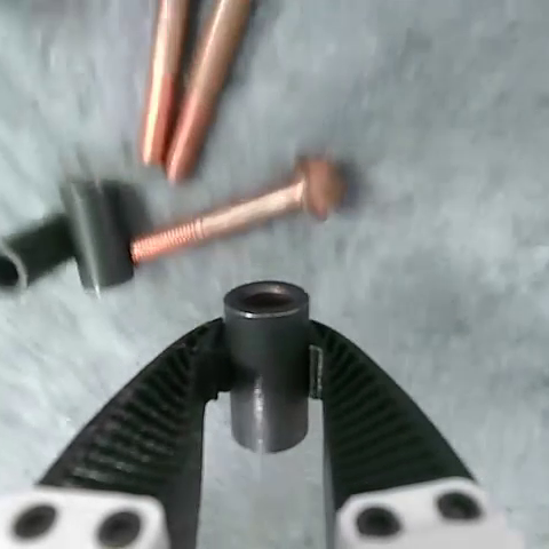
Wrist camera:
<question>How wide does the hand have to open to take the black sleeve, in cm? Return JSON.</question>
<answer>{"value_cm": 2}</answer>
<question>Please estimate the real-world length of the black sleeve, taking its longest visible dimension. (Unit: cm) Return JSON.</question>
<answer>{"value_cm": 4}</answer>
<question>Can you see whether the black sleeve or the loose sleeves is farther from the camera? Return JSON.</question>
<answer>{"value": "loose sleeves"}</answer>
